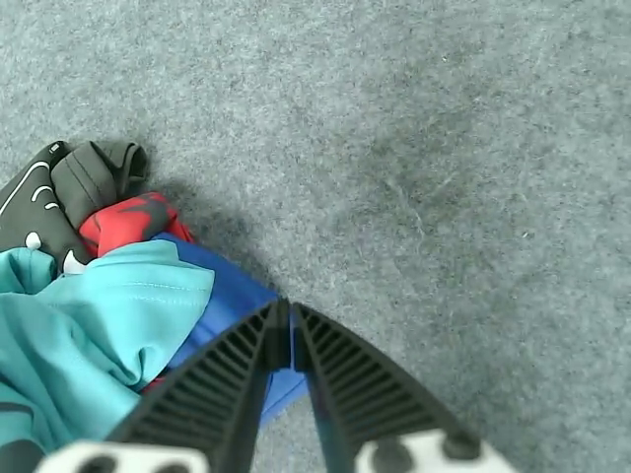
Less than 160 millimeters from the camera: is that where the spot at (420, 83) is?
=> nope
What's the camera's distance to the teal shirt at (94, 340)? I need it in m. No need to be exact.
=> Roughly 0.20 meters from the viewpoint.
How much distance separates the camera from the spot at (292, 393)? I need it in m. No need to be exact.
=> It's about 0.25 meters away.
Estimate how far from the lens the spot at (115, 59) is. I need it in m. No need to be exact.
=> Approximately 0.33 meters.
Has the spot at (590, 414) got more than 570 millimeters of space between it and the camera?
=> nope
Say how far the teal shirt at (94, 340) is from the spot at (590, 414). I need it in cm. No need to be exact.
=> I get 26 centimeters.
